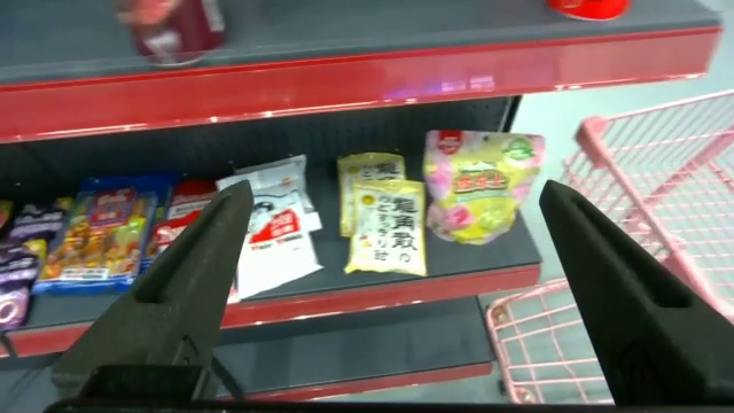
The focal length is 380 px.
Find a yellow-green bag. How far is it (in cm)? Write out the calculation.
Pixel: (482, 185)
Endpoints: (427, 185), (527, 190)
Apparent span = sqrt((527 - 427)^2 + (190 - 185)^2) = 100 px
True span ≈ 15.8 cm
Depth = focal length * true span / apparent span = 380 * 15.8 / 100 = 60.0 cm
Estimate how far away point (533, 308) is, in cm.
105.4
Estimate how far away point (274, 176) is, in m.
0.69
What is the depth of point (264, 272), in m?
0.62
